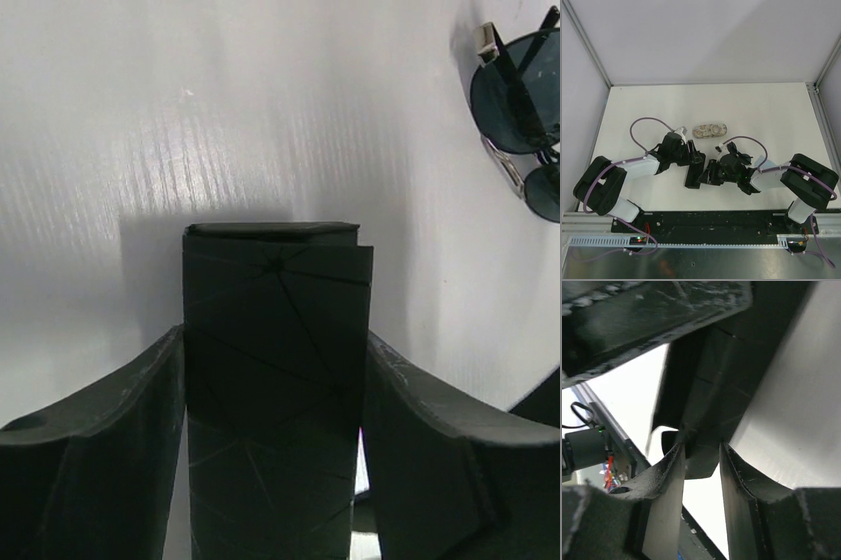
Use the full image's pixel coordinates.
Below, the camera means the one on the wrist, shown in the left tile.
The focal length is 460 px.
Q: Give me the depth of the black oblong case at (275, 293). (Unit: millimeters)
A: About 134 millimeters.
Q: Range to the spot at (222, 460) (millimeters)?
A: About 149 millimeters.
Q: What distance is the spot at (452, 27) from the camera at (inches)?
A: About 8.0 inches.
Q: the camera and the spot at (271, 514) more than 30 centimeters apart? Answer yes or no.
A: No.
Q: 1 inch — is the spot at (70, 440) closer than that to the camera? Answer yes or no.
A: No.
